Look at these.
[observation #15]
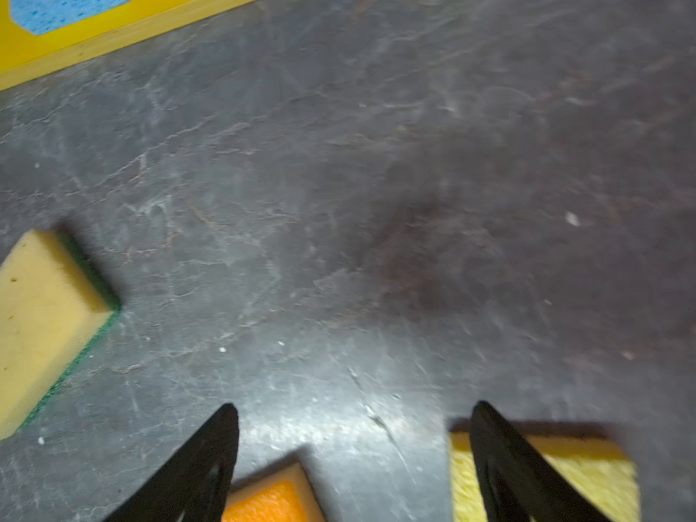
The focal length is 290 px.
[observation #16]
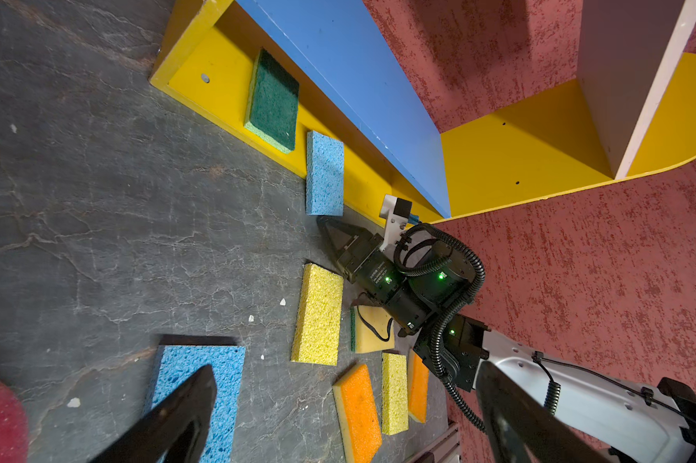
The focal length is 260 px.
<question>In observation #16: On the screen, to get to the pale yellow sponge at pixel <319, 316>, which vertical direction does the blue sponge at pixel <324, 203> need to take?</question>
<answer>down</answer>
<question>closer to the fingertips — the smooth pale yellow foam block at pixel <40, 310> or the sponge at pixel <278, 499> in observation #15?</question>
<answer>sponge</answer>
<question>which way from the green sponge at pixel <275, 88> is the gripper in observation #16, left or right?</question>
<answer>right</answer>
